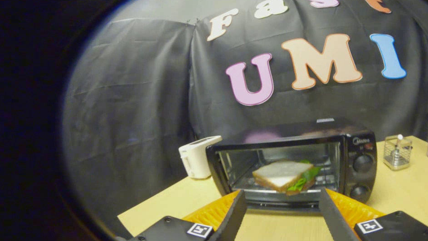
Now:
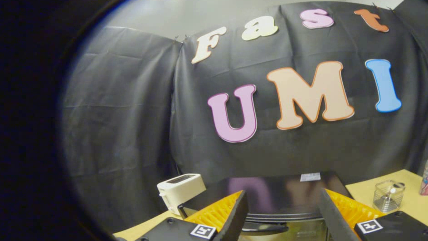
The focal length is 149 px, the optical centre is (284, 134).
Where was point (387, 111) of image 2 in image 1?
[393, 78]
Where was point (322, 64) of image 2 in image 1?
[331, 36]
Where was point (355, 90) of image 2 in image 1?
[362, 58]
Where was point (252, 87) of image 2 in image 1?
[268, 55]
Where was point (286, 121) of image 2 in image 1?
[300, 83]
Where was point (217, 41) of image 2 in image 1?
[230, 20]
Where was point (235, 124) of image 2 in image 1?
[252, 88]
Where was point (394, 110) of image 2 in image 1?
[400, 77]
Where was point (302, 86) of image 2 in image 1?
[313, 53]
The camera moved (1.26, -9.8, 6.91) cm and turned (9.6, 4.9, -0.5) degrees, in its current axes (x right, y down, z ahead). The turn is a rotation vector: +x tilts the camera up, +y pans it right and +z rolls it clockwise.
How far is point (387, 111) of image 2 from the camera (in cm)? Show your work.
Match in image 1: (393, 78)
Lens distortion: too large to triangulate
Depth ~ 57.1 cm
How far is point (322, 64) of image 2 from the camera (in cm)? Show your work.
Match in image 1: (331, 36)
Lens distortion: too large to triangulate
Depth ~ 60.3 cm
